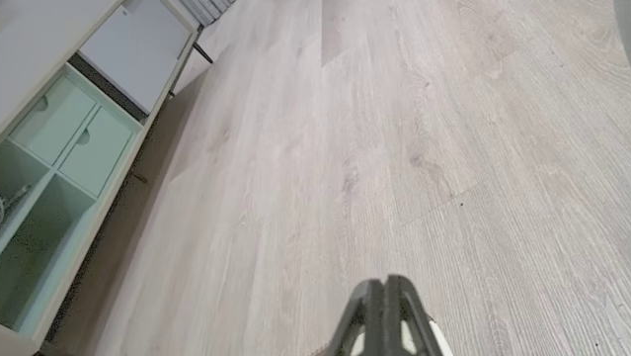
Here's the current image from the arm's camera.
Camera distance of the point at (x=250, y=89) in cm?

209

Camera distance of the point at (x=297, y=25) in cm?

229

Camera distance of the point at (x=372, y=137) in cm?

115

